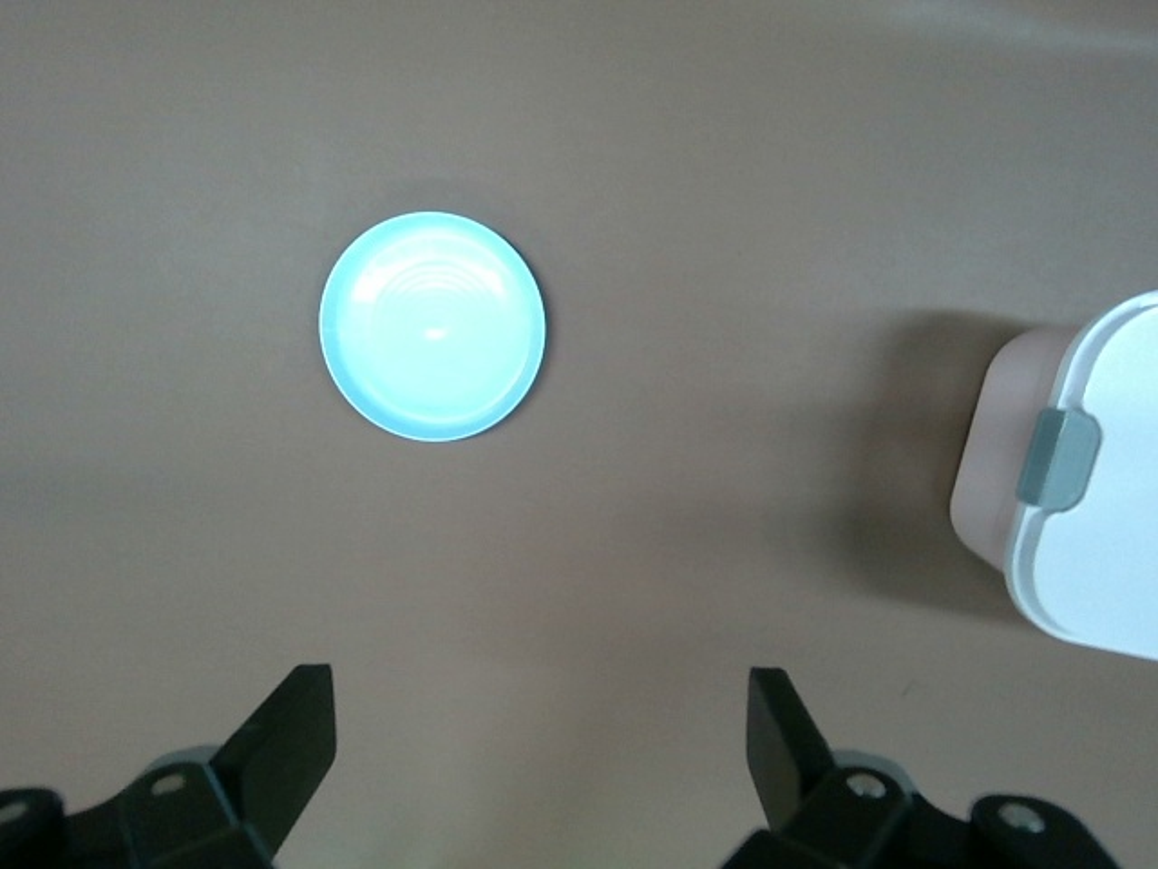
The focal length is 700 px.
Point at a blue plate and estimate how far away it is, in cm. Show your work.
Position in the image: (431, 324)
Edges: (433, 212), (433, 440)
Size in the image = 440 - 212 = 228 px
True size ~ 18.5 cm
Distance from the camera = focal length * true size / size in the image = 700 * 18.5 / 228 = 56.8 cm
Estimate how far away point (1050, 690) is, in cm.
63.6
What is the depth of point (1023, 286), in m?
0.580
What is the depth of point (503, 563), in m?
0.621
